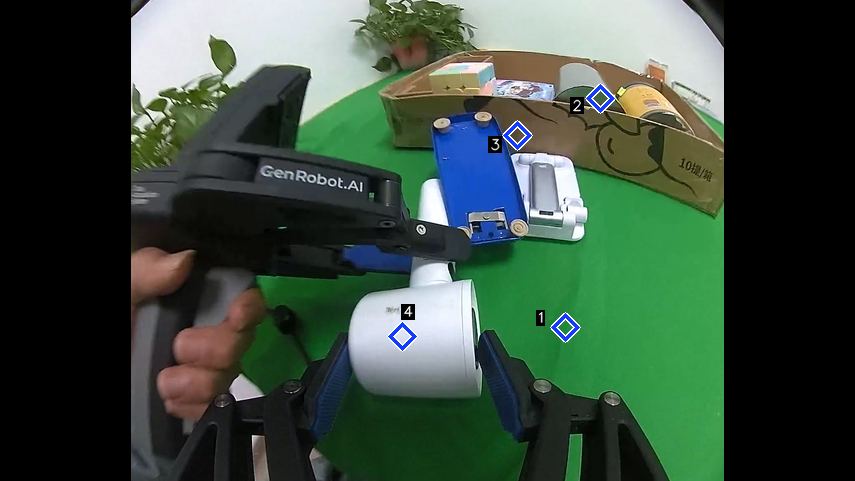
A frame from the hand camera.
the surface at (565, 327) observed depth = 0.147 metres
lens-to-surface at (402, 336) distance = 0.101 metres
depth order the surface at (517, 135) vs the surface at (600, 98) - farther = the surface at (517, 135)
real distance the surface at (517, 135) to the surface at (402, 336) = 0.251 metres
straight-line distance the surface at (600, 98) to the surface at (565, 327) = 0.228 metres
